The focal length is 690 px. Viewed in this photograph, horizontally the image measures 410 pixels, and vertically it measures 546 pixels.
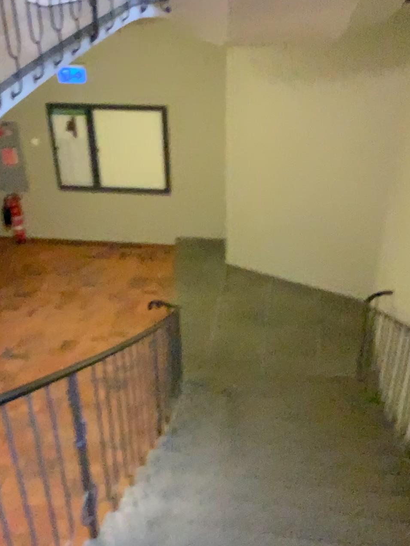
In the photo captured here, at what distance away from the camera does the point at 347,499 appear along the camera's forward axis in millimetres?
3560

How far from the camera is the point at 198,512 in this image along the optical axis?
10.5 feet

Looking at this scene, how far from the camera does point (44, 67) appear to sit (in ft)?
13.2

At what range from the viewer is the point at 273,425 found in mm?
4834

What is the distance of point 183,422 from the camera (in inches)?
187

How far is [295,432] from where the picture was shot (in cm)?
471

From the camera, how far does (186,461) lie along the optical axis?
13.0ft

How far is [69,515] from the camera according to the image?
2.55m
